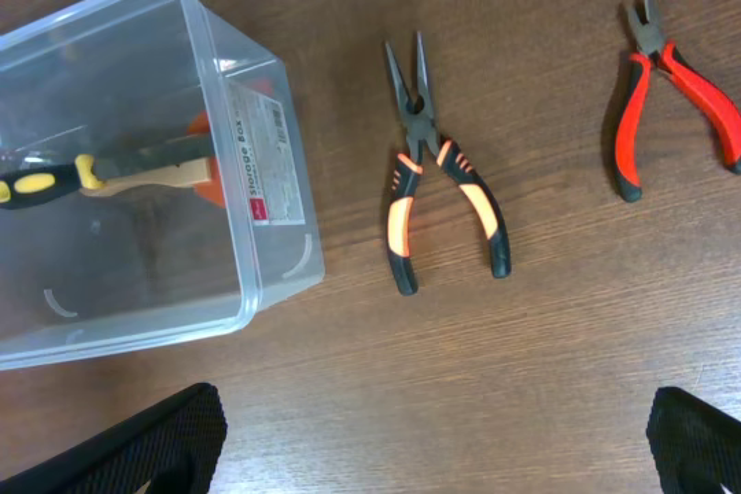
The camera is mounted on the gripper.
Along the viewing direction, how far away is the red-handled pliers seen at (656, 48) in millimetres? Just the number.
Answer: 246
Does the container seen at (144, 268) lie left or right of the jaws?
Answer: left
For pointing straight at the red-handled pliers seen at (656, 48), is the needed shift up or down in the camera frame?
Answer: up
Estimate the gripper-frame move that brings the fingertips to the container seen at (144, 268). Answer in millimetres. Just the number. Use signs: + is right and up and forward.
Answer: -240, -96, 249
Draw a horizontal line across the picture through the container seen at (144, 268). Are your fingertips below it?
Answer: yes
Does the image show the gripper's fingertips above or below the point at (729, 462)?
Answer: above
